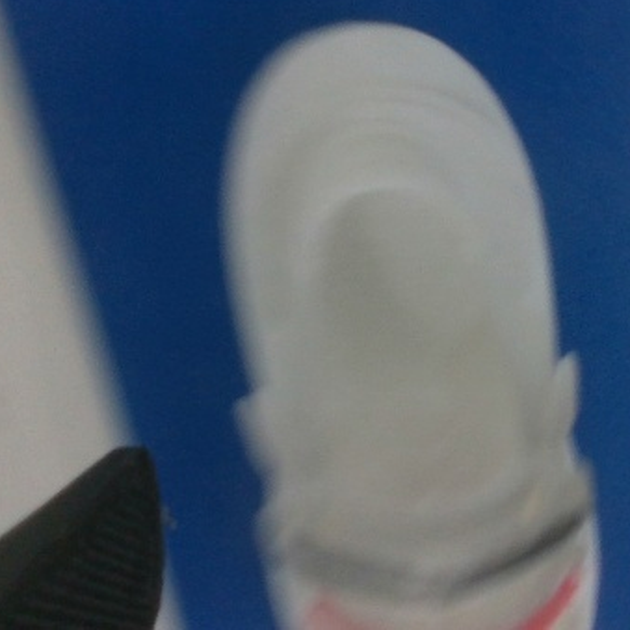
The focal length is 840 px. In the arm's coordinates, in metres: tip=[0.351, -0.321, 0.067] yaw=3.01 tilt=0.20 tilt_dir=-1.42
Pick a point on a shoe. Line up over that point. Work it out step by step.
Shoe: at (394, 333)
Going straight down, the gripper lands at: (433, 412)
Gap right in the picture ≈ -0.007 m
Gap up in the picture ≈ 0.015 m
Picture right, in the arm's axes = (cos(yaw), sin(yaw)) = (cos(3.01), sin(3.01)) = (-0.991, 0.131)
Picture up, in the arm's axes = (-sin(yaw), cos(yaw)) = (-0.131, -0.991)
Move = gap right × picture right + gap up × picture up = -0.007 × (-0.991, 0.131) + 0.015 × (-0.131, -0.991) = (0.005, -0.016) m
Goal = tip + move = (0.351, -0.321) + (0.005, -0.016) = (0.356, -0.337) m
Length of the move = √(0.005² + (-0.016)²) = 0.017 m
Lined up before the move (within 0.02 m)? 0.017 < 0.02, so yes
